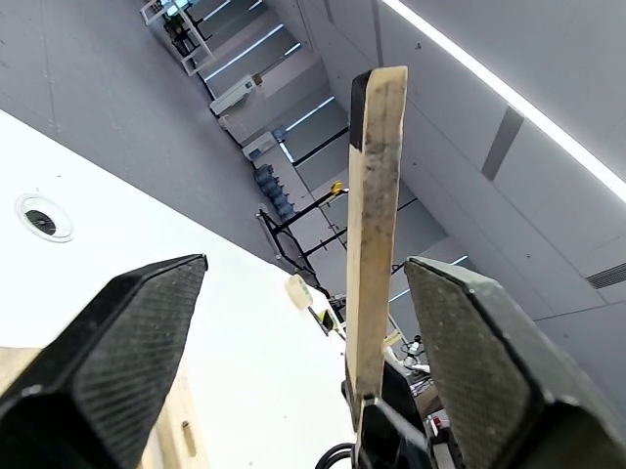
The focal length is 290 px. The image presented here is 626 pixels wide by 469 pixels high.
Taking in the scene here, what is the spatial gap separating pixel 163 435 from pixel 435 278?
0.31 meters

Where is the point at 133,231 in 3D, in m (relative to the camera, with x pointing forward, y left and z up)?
(0.418, 0.253, 0.026)

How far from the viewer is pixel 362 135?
9.6 cm

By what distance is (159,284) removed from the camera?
2.85 inches

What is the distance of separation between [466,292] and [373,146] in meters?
0.06

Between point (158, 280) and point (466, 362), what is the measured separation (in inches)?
2.87

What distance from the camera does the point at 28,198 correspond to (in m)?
0.29

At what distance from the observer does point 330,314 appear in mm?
1195

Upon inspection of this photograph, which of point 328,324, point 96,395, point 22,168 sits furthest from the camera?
point 328,324

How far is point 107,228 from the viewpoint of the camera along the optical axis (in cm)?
37.3

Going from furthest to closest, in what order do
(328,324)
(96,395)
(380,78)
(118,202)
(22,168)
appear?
(328,324)
(118,202)
(22,168)
(380,78)
(96,395)

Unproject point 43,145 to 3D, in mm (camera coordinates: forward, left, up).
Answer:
(353, 323, 126)

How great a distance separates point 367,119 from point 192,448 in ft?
1.07

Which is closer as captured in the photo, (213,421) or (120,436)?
(120,436)

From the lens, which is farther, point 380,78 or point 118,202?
point 118,202

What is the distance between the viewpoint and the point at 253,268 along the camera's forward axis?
2.553 ft

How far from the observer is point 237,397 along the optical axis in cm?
41.9

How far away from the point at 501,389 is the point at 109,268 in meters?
0.39

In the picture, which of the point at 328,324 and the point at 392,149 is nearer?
the point at 392,149

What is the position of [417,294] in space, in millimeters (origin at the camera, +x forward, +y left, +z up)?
(89, -31, -13)

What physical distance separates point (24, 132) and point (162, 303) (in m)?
0.42

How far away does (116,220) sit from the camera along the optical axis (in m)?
0.40

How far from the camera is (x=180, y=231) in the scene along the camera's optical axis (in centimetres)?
53.7
